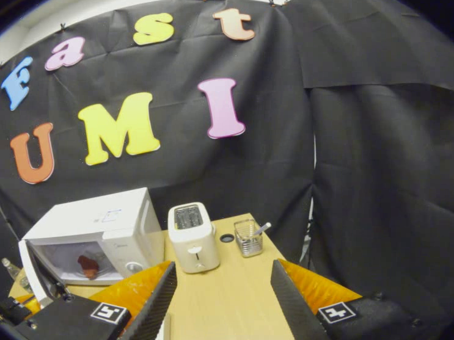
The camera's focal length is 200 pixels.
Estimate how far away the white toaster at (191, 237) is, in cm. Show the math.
True size ~ 12.3 cm
Endpoints: (170, 241), (214, 234)
Size in pixels = sqrt((214 - 170)**2 + (241 - 234)**2) = 45 px
Depth = focal length * true size / size in pixels = 200 * 12.3 / 45 = 54.7 cm
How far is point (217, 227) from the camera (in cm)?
79.8
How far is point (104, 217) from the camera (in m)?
0.464
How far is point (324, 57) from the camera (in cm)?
59.7
